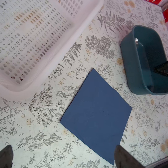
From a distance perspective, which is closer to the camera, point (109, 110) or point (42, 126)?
point (42, 126)

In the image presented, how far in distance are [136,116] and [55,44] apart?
37.3 cm

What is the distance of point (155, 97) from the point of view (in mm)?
506

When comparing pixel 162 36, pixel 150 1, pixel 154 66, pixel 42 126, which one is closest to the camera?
pixel 42 126

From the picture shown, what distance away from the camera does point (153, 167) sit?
0.403 meters

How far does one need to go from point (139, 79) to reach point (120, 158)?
346 millimetres

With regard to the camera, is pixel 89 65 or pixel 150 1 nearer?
pixel 89 65

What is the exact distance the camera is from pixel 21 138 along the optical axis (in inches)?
8.50

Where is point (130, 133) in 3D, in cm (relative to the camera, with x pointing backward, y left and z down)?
(-38.9, -15.6, 16.0)

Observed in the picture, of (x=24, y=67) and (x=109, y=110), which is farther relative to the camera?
(x=109, y=110)

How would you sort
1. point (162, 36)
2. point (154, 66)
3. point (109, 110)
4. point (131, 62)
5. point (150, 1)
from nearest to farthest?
point (109, 110)
point (131, 62)
point (154, 66)
point (162, 36)
point (150, 1)

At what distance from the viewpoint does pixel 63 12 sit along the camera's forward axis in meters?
0.361

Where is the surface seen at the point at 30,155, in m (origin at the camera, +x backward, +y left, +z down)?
(-0.218, 0.124, 0.156)

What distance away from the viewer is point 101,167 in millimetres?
303

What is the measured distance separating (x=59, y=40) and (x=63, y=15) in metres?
0.094

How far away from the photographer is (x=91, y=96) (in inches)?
13.22

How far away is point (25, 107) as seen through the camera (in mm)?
236

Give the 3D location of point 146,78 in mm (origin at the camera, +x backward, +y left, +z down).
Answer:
(-500, -254, -19)

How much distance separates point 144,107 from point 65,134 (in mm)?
333

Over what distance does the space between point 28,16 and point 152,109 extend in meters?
0.550

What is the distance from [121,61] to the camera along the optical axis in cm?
45.7

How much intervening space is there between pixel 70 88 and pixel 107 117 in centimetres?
15.0

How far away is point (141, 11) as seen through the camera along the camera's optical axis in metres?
0.619
